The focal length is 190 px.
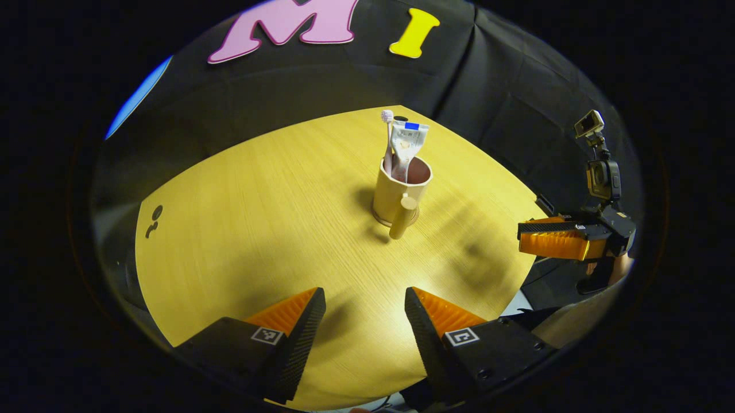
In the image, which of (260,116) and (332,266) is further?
(260,116)

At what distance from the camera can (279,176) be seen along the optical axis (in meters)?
0.358

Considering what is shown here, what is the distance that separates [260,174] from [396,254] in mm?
342

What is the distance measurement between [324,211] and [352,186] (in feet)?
0.277

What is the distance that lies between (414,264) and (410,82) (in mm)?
706

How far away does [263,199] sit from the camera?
31.5 cm

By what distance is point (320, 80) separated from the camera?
370 mm

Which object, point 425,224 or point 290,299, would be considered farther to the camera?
point 425,224

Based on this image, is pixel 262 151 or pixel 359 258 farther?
pixel 262 151

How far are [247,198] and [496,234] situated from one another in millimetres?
522

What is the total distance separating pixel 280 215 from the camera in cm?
29.8

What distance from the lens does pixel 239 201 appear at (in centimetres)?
30.6

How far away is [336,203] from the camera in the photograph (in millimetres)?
328

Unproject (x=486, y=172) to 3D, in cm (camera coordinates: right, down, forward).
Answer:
(35.0, -12.6, 44.9)

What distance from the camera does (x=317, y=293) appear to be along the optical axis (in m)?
0.129

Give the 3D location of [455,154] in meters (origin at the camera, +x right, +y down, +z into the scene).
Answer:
(0.269, -0.197, 0.493)

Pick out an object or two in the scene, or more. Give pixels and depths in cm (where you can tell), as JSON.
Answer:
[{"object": "peg-like handle", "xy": [402, 217], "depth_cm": 22.3}, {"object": "desktop", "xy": [242, 229], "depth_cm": 26.8}, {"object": "cup", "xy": [396, 192], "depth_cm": 24.4}, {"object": "toothbrush", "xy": [389, 134]}]

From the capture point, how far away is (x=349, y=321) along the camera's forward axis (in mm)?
204
